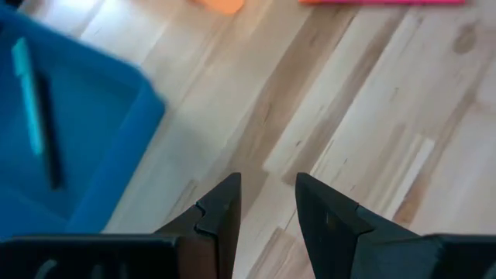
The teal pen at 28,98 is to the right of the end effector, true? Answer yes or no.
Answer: No
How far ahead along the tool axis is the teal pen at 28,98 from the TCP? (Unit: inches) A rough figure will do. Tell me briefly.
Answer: The approach depth from the fingertips to the teal pen at 28,98 is about 7 in.
